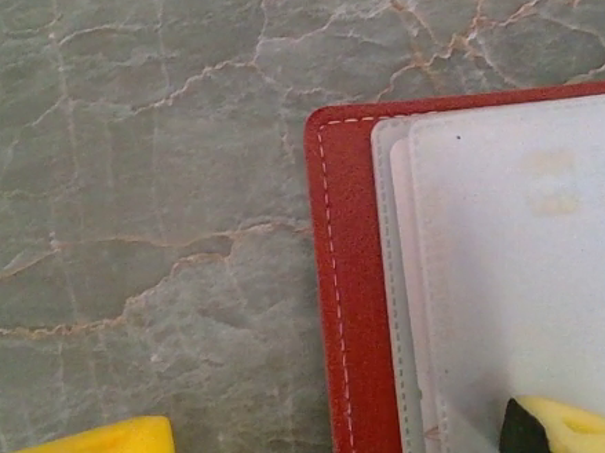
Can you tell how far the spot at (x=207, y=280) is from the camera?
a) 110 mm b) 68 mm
a

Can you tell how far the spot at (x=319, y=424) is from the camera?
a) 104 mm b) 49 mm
a

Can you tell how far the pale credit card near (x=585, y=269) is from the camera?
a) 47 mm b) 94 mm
b

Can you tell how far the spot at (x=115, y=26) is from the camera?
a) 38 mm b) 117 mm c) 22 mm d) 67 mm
b

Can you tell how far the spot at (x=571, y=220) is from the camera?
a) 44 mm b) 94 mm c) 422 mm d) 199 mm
b

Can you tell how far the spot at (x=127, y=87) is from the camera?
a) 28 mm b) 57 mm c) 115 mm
c

